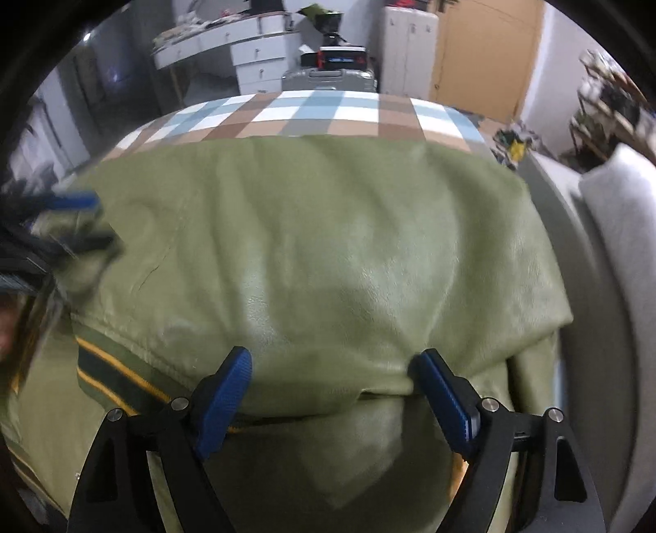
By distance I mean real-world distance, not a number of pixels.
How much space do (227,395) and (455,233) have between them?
143 mm

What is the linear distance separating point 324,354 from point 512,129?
1894mm

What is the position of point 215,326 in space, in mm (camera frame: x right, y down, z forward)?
(-55, 21, 110)

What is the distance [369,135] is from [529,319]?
263mm

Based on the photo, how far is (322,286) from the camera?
119 millimetres

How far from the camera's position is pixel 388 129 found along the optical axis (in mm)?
277

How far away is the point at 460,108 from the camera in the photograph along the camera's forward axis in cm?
141.3

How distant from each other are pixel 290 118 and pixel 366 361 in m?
0.339

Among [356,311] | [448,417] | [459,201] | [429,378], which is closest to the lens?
[448,417]

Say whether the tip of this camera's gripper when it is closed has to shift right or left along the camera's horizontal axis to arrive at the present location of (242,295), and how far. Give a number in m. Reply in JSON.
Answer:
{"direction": "left", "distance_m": 0.045}

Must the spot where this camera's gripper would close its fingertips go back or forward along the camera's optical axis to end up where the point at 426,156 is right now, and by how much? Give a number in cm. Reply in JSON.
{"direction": "forward", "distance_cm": 4.0}

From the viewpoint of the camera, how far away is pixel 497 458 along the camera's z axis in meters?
0.040

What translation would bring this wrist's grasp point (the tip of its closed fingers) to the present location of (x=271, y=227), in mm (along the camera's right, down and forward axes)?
(-35, -67, 7)

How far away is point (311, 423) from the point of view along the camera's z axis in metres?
0.092

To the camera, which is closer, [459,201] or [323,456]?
[323,456]

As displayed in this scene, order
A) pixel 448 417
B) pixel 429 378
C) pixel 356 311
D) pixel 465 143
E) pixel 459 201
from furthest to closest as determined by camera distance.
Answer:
pixel 465 143 > pixel 459 201 > pixel 356 311 > pixel 429 378 > pixel 448 417

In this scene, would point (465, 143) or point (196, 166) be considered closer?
point (196, 166)

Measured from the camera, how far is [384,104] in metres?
0.334

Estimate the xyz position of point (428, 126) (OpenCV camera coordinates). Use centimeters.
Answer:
(13.6, -22.2, 29.1)

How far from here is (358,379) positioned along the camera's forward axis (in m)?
0.096

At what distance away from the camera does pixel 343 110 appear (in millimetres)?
313

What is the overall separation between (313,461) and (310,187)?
0.148 m

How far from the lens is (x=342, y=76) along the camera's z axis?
0.872m

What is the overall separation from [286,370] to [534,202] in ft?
0.864

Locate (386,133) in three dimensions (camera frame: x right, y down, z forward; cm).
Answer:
(6.6, -18.5, 26.9)

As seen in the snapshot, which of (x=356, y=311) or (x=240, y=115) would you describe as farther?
(x=240, y=115)

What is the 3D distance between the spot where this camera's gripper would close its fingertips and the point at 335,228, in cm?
6.6
